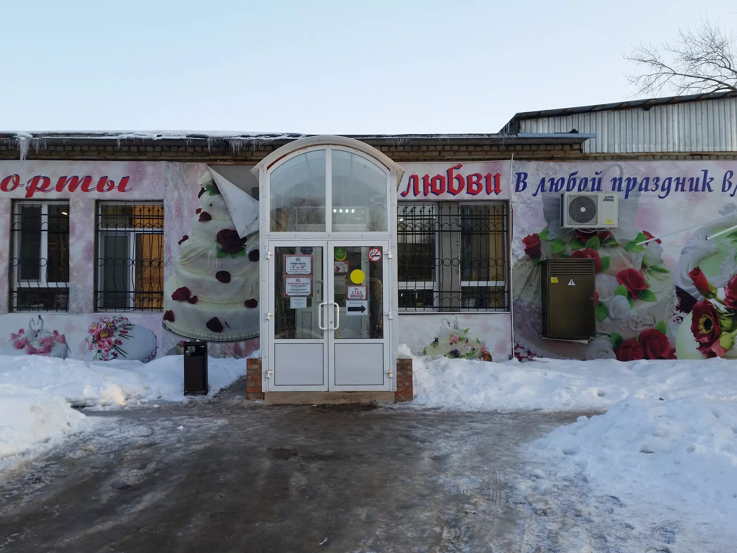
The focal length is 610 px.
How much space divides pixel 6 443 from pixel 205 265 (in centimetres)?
547

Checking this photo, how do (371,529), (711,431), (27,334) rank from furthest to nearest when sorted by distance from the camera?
(27,334) → (711,431) → (371,529)

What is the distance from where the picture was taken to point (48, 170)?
10.7m

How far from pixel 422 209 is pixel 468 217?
0.84 metres

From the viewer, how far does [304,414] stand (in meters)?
7.45

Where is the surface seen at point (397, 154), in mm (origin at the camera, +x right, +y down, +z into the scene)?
(515, -2169, 10867)

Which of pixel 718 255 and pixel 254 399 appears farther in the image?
pixel 718 255

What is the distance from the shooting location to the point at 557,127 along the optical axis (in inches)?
532

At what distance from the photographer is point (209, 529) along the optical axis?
12.7 feet

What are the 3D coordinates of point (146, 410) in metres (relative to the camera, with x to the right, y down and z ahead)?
(-2.82, 1.70, 7.68)

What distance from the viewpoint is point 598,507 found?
427 centimetres

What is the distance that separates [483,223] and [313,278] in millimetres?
4162

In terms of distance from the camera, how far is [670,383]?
901 cm

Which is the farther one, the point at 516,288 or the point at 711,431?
the point at 516,288

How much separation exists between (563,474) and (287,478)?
7.45ft

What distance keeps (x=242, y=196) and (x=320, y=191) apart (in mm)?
3054

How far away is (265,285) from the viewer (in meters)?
8.08

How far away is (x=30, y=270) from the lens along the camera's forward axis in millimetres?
10855

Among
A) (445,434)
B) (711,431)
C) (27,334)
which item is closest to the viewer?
(711,431)

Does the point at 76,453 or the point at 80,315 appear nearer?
the point at 76,453

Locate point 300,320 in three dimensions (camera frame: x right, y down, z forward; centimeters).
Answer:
(-91, 59, 811)

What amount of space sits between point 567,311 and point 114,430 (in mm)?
7222

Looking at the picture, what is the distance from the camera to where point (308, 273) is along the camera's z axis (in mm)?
8131
